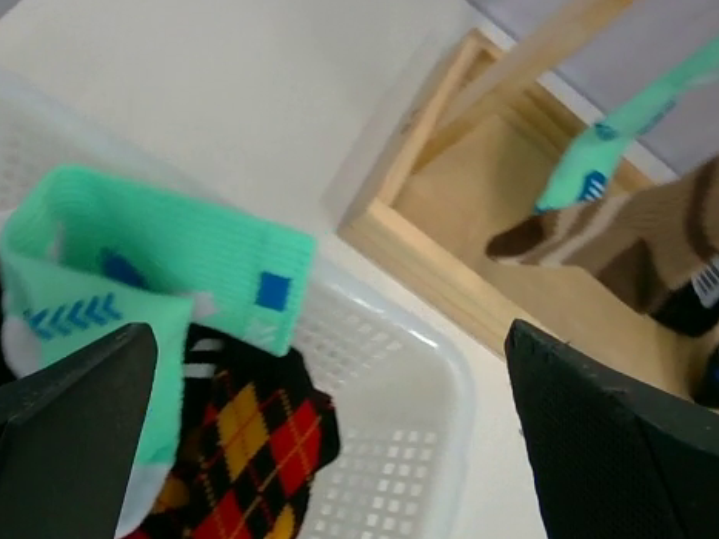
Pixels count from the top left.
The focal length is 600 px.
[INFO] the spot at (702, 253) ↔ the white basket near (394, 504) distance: 0.21 m
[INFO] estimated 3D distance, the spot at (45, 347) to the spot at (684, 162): 0.73 m
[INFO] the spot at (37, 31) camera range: 0.41 m
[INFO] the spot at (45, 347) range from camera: 0.24 m
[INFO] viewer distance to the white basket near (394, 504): 0.34 m
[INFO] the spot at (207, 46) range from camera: 0.47 m
